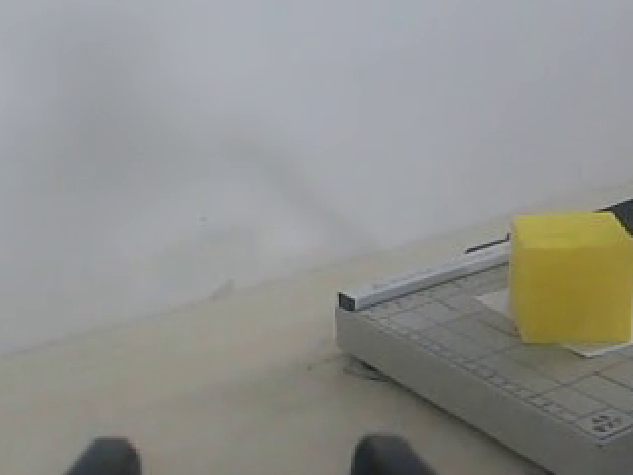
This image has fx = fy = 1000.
Measured from the camera, point <272, 327> sits behind the board located at <623, 409> by 20.1 cm.
In camera coordinates, point <280, 354> has a depth of 67.9 cm.
The distance between the lens and point <61, 299> is 70.5 cm.
